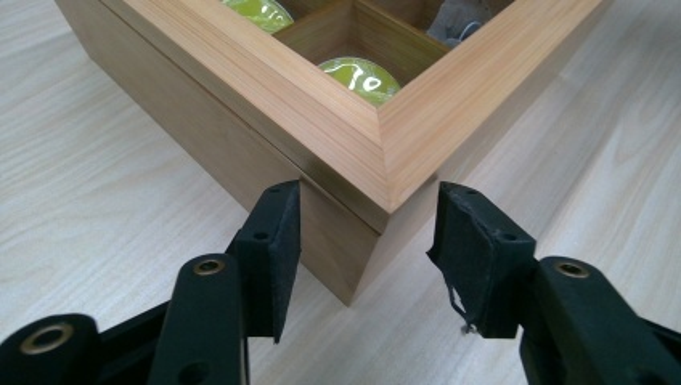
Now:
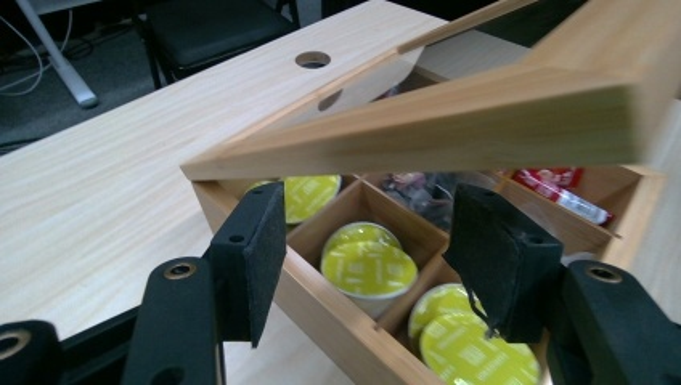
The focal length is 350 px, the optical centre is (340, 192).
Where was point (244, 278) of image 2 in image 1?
on the gripper
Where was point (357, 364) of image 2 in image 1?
[216, 149]
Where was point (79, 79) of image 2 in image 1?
out of view
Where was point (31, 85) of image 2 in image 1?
out of view
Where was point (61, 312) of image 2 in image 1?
out of view
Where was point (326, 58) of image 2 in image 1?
out of view
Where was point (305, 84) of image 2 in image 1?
out of view
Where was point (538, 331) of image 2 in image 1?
on the gripper
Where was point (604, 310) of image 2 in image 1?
on the gripper
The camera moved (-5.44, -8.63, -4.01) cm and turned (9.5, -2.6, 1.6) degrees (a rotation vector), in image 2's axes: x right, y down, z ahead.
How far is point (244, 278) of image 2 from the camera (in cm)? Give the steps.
Match in image 1: it moves with the camera, so can't triangulate
Estimated depth ≈ 7.0 cm
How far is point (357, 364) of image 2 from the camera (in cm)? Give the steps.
Match in image 1: (216, 149)
Lens distortion: small
Without the rotation = (216, 149) rotated by (-9.5, 2.6, -1.6) degrees = (234, 211)
Disparity in y = 211 - 364 = -153 px
Pixels from centre = 211 - 192 = 19 px
Depth = (focal length · move down - pixels from centre · move ahead) / disparity = (350 · (-8.63) - 19 · (-4.01)) / (-153) = (-3020.5 - (-76.19)) / (-153) = -2944.31 / (-153) = 19.2 cm
